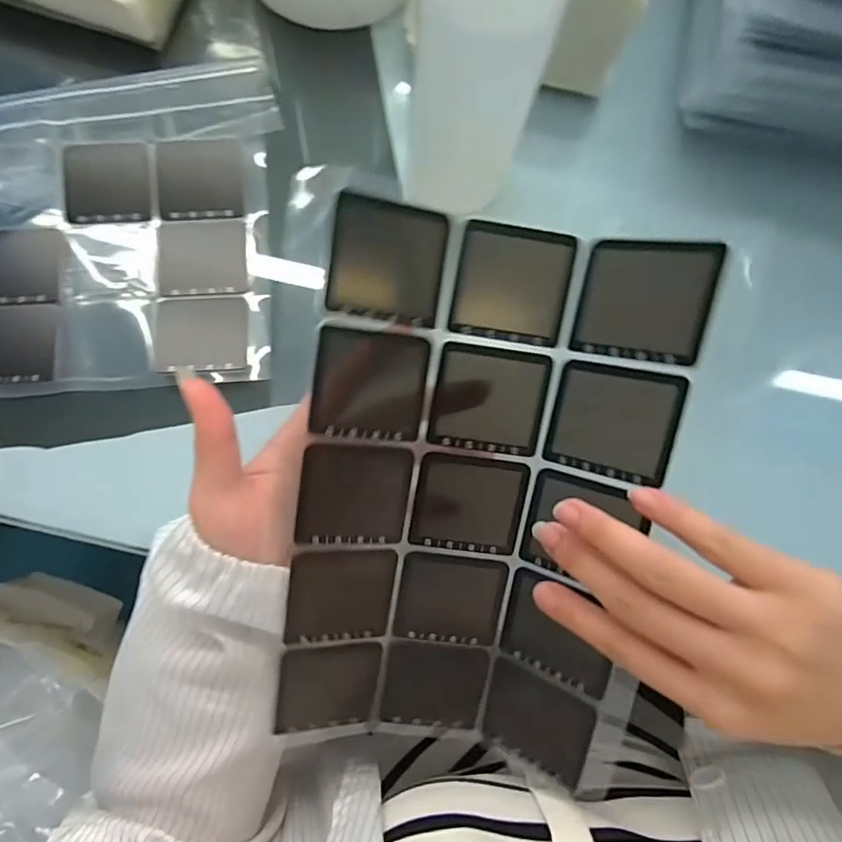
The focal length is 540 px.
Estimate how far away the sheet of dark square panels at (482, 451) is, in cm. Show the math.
Endpoints: (649, 241), (569, 793)
Physical size ≈ 26.3 cm
Size in pixels = sqrt((649 - 569)^2 + (793 - 241)^2) = 558 px
Distance from the camera = focal length * physical size / size in pixels = 540 * 26.3 / 558 = 25.5 cm
